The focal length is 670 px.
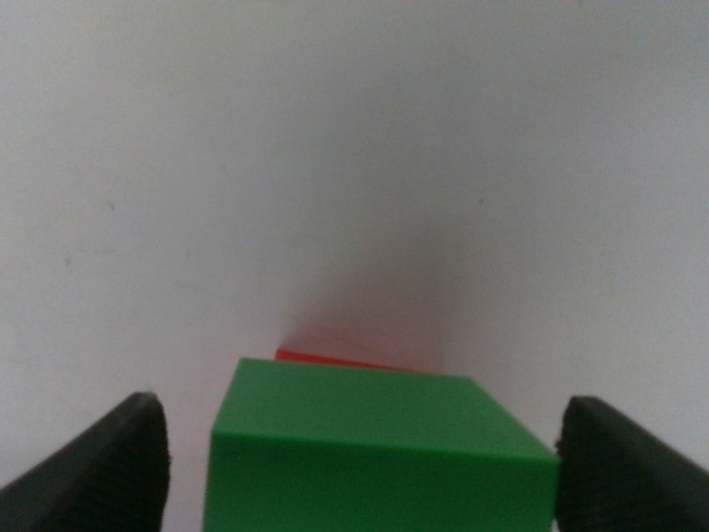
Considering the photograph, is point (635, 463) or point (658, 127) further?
point (658, 127)

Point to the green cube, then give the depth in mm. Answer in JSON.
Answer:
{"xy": [378, 452], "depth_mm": 94}

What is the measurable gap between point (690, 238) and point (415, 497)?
0.142m

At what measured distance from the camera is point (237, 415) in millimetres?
102

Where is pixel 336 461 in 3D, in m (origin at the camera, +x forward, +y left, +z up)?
(0.093, 0.003, -0.027)

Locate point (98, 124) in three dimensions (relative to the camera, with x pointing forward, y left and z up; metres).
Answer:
(0.180, 0.070, 0.039)

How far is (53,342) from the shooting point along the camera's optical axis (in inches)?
7.08

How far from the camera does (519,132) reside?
19.3 centimetres

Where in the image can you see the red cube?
(325, 359)

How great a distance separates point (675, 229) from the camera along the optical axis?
19.9 cm

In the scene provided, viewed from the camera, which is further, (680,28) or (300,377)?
(680,28)

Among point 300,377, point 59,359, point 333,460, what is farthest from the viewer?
point 59,359

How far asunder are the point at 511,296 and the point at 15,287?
0.454 feet

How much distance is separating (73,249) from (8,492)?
0.361 ft

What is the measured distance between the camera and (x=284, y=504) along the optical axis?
0.092 metres

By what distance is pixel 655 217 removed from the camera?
198mm

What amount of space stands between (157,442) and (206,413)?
7.4 centimetres

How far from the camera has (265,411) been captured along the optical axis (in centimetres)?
10.7

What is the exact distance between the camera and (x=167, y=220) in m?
0.182
